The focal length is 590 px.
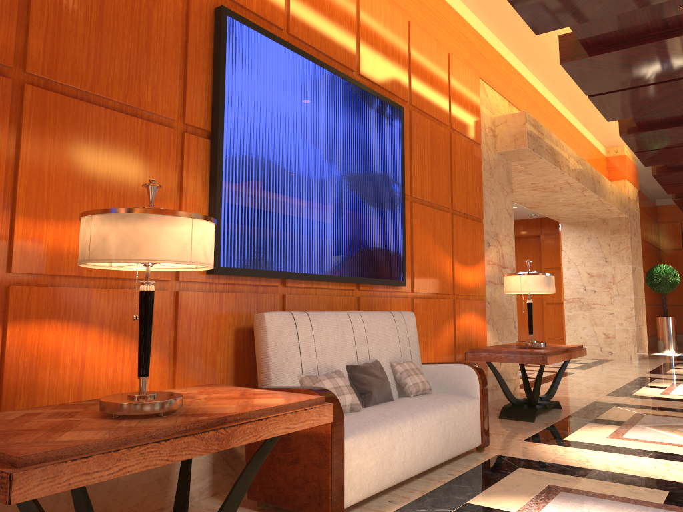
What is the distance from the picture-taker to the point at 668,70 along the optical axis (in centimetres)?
579

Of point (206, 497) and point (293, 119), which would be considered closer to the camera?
point (206, 497)

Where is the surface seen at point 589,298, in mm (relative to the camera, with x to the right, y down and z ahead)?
(4952, 1319, 11811)

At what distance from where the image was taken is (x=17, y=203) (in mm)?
2286

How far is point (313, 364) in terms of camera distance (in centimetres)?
321

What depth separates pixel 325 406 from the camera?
7.70 ft

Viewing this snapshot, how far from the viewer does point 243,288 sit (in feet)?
10.8

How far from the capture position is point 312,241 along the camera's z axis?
12.1 ft

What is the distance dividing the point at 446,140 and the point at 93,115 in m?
3.67

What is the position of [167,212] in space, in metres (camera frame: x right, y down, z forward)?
(-0.56, -0.06, 1.89)

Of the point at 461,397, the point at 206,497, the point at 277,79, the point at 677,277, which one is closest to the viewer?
the point at 206,497

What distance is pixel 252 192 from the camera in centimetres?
329

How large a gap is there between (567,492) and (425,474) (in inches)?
30.5

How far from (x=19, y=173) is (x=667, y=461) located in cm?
400

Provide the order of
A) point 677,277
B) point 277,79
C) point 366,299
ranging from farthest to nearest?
point 677,277 > point 366,299 > point 277,79

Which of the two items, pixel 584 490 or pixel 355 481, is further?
pixel 584 490

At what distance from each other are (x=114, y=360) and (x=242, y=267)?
2.77 ft

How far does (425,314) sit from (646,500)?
2.26m

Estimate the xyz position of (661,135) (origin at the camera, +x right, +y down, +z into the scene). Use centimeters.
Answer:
(432, -131, 797)

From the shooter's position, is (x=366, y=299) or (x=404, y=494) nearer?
(x=404, y=494)

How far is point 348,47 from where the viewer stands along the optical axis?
14.1 feet

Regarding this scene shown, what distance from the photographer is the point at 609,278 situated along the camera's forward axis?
458 inches

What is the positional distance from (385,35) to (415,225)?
1.56 meters
